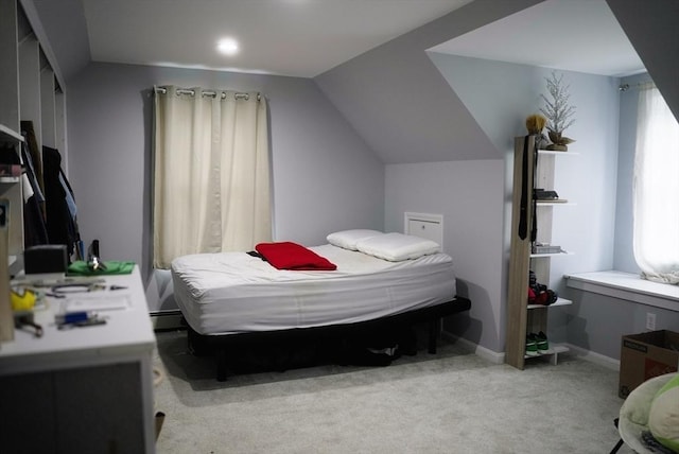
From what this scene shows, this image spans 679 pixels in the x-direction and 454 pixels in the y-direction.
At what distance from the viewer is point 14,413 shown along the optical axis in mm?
1287

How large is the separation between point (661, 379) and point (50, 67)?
386cm

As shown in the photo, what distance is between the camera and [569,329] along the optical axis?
4180mm

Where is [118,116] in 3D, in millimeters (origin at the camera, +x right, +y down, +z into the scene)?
(-1904, -954, 4391)

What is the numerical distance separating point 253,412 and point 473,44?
2635mm

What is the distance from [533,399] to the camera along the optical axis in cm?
319

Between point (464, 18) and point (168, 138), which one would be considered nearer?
point (464, 18)

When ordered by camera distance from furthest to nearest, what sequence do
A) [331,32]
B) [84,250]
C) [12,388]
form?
[84,250]
[331,32]
[12,388]

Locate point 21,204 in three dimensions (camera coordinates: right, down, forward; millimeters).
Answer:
(-1452, -104, 2330)

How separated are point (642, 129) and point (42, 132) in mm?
4409

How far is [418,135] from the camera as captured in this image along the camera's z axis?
4.40 m

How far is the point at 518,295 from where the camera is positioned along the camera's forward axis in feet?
12.1

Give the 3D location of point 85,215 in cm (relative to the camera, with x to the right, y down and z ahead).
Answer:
(-216, -9, 433)

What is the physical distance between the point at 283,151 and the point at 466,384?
2.78 m

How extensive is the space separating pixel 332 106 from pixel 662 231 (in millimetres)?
3095

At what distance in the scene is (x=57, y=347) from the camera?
4.09 ft

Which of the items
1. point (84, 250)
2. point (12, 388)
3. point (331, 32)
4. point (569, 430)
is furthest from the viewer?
point (84, 250)

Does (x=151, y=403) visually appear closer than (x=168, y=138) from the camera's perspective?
Yes

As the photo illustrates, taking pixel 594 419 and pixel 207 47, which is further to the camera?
pixel 207 47

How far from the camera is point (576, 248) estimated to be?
4.20m

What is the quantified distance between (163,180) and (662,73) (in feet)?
12.2

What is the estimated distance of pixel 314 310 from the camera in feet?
11.3

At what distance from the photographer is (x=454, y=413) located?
2.98 m
